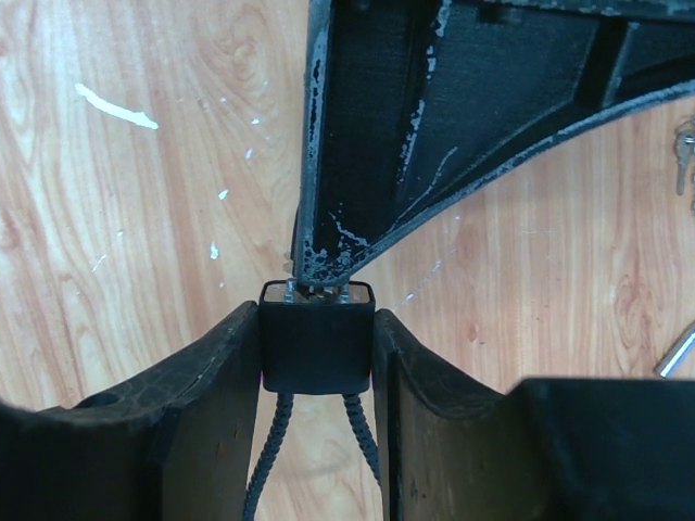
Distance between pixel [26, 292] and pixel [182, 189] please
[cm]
7.9
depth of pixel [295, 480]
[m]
0.245
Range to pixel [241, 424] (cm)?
11.2
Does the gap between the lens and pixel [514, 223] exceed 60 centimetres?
no
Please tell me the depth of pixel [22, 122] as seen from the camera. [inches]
7.1
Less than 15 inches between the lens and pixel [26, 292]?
yes
